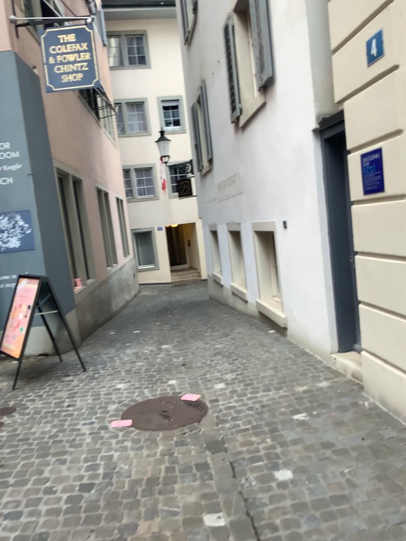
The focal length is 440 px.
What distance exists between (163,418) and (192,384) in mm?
747

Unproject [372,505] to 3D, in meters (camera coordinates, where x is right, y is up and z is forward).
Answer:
(0.84, -1.19, 2.19)

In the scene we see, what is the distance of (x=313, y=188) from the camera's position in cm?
406

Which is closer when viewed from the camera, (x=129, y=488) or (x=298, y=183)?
(x=129, y=488)

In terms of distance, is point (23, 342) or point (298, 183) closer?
point (298, 183)

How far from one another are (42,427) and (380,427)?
2480 mm

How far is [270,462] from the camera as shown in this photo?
269cm

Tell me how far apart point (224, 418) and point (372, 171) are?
81.7 inches

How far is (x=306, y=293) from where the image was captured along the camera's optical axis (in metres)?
4.52

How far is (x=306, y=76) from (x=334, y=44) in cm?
71

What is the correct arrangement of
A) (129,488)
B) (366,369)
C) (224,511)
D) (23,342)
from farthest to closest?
(23,342), (366,369), (129,488), (224,511)

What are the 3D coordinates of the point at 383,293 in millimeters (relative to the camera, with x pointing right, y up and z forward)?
(1203, -194, 2951)

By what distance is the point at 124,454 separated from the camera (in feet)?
9.68

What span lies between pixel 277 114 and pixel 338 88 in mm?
1493

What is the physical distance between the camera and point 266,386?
153 inches

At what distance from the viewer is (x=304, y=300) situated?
460 cm

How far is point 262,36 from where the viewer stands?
4.86 m

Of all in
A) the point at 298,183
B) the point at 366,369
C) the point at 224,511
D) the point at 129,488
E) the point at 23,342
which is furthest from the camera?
the point at 23,342

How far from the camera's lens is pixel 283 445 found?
112 inches

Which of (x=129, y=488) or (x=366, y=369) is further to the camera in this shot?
(x=366, y=369)

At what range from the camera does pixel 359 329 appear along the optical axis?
3.29m

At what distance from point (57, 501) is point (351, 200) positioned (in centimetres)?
264

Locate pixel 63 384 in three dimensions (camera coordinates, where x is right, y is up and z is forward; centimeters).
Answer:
(-138, -119, 441)
